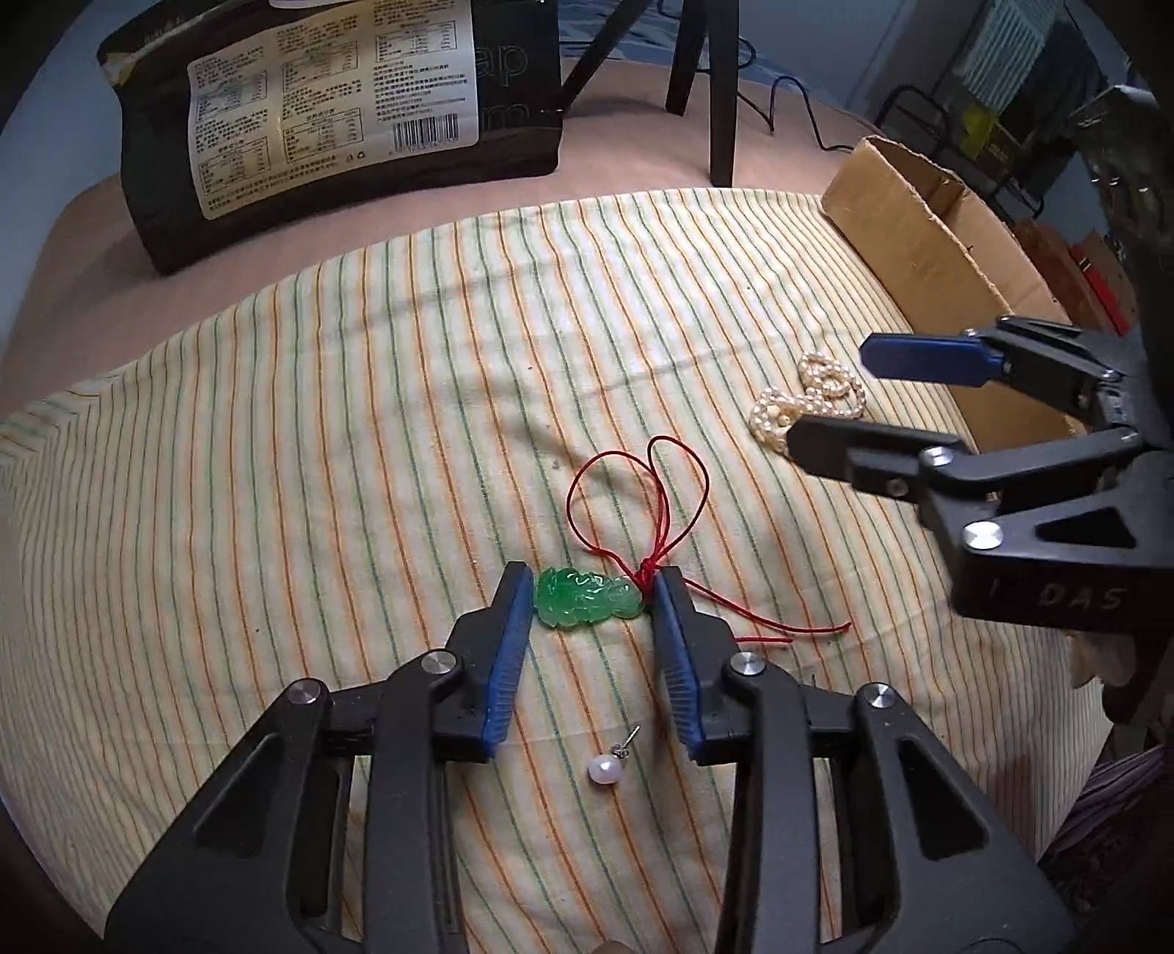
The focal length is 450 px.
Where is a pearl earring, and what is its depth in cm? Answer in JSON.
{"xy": [605, 770], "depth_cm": 9.8}
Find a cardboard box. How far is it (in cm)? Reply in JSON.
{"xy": [952, 266], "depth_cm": 15.0}
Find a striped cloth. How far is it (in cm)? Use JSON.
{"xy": [323, 472], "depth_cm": 12.1}
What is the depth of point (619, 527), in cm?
12.9
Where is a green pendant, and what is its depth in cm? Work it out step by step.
Pixel: (569, 597)
Edges: (588, 573), (588, 623)
Size in pixels = 623 − 573 = 50 px
Physical size ≈ 1.4 cm
Distance = focal length × physical size / size in pixels = 450 × 1.4 / 50 = 12.6 cm
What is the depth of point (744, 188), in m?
0.233
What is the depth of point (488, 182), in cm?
19.4
